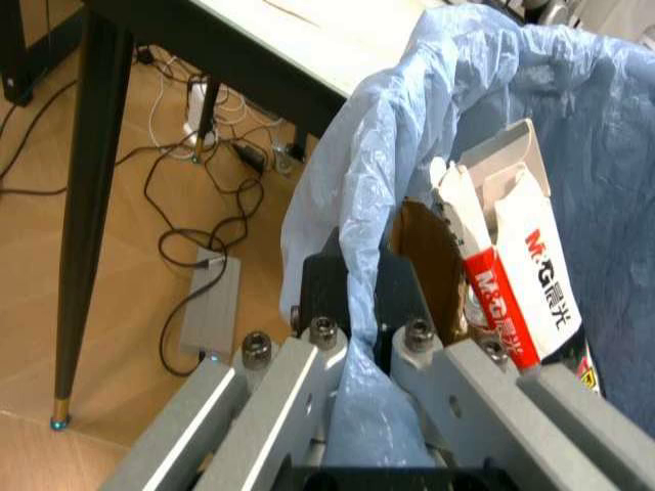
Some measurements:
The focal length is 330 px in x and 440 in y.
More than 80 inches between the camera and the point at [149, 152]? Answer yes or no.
no
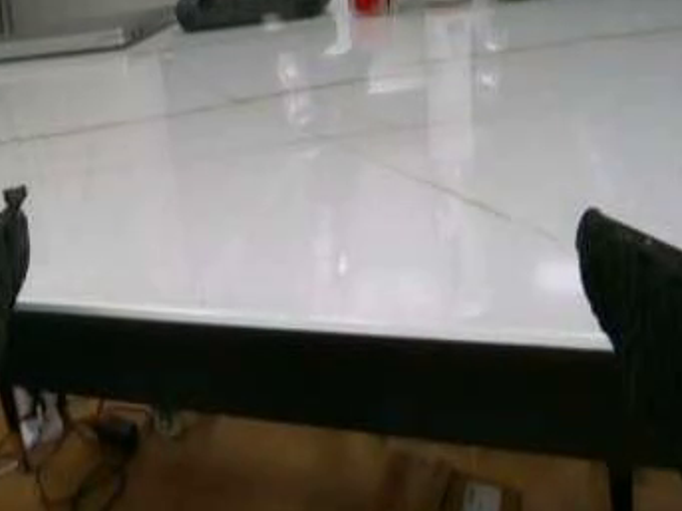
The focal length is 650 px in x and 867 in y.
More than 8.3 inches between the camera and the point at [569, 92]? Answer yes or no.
yes
